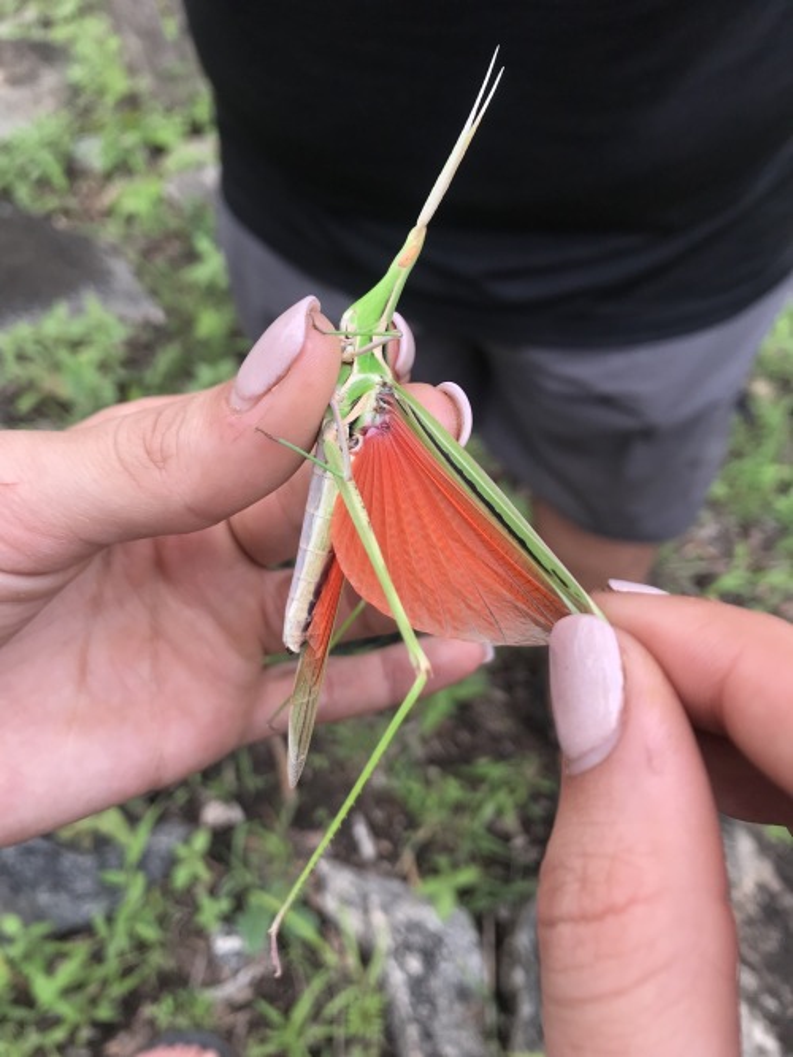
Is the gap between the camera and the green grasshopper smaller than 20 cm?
Yep
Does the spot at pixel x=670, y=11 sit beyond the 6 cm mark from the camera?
Yep
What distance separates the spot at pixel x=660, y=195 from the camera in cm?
Approximately 15.8 cm
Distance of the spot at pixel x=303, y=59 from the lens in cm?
Approximately 15.2 cm
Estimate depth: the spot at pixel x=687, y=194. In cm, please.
Approximately 15.8 cm
